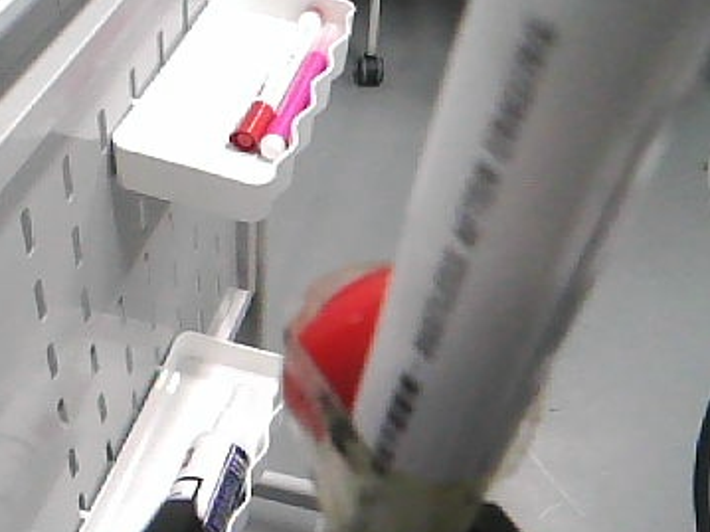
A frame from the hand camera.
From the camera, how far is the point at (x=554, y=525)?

1150 millimetres

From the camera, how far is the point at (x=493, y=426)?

78 millimetres

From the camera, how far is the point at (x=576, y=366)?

1335 millimetres

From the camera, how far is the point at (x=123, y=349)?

577 millimetres

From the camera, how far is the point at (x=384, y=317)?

82 millimetres

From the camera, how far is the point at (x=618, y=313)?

1419 millimetres

